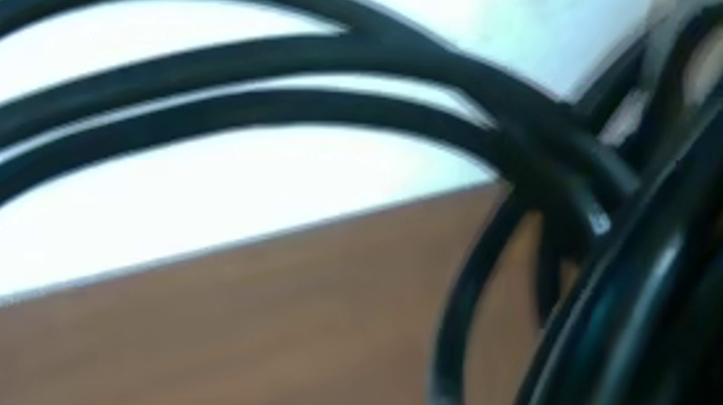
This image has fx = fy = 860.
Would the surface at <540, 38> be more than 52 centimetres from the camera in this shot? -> yep
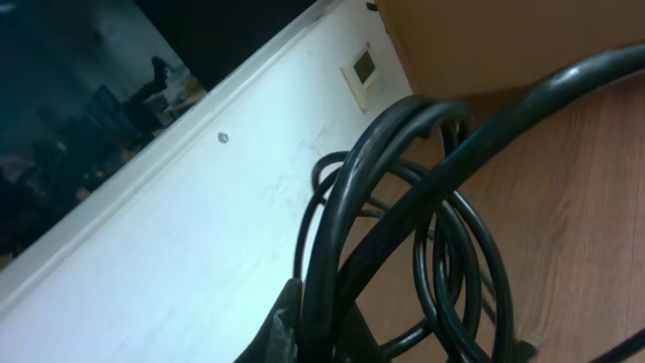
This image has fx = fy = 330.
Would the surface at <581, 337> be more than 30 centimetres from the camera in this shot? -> yep
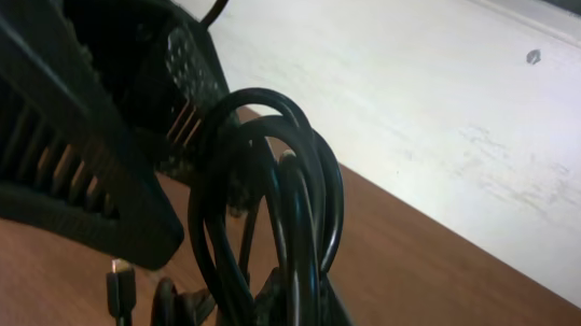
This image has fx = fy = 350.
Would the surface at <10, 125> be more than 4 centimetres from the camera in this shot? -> yep
